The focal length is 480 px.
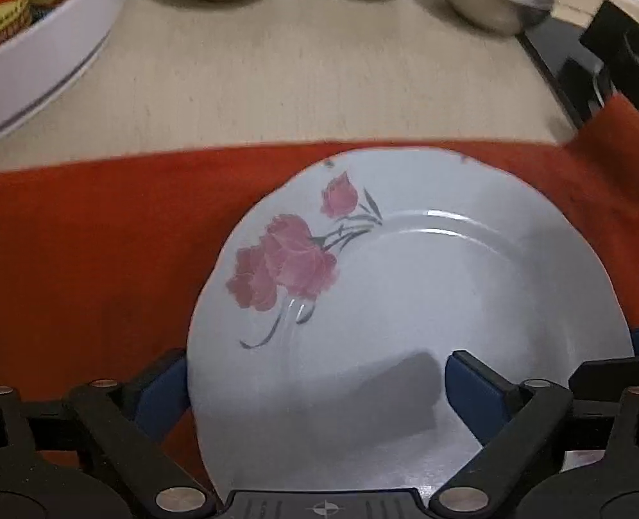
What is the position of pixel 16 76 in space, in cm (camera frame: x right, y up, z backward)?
(-15.2, 9.1, -19.2)

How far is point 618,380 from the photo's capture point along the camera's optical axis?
137mm

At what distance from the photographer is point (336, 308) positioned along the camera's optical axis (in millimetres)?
155

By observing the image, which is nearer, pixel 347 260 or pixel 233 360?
pixel 233 360

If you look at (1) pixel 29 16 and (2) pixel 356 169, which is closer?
(2) pixel 356 169

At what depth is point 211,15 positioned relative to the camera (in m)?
0.312

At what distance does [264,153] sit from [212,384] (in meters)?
0.138

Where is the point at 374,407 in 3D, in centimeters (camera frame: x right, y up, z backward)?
(1.7, -4.6, -14.5)

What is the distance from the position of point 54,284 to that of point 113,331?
0.117 feet

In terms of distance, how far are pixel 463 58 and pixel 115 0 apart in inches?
10.23

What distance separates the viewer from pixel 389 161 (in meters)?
0.172

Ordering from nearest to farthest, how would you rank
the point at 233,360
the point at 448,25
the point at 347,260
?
the point at 233,360 < the point at 347,260 < the point at 448,25

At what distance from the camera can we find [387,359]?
0.500ft

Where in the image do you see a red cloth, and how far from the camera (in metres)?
(83, 255), 0.189 metres

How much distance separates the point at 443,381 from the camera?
0.153 meters

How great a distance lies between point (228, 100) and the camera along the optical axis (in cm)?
26.3

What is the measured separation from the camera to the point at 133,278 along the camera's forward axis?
18.9cm

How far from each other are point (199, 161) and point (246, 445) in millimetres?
148
